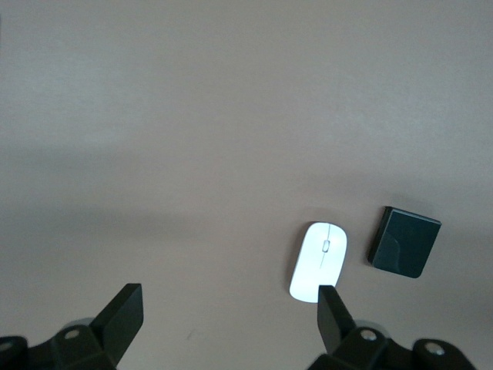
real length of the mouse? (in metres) 0.109 m
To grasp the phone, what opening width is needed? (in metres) 0.077 m
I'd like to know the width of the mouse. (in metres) 0.059 m
